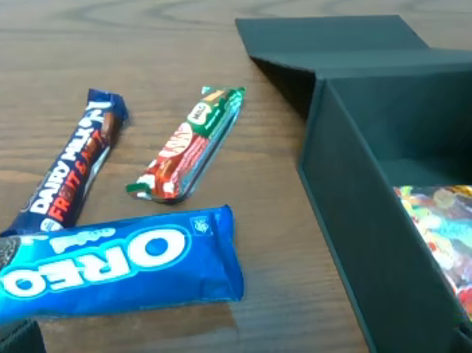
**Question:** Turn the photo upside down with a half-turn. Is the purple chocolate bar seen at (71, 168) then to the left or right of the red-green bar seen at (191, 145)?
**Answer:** right

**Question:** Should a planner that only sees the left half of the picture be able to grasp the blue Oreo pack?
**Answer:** yes

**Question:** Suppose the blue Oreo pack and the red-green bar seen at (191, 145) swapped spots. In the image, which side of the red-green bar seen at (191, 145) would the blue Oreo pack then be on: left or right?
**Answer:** right

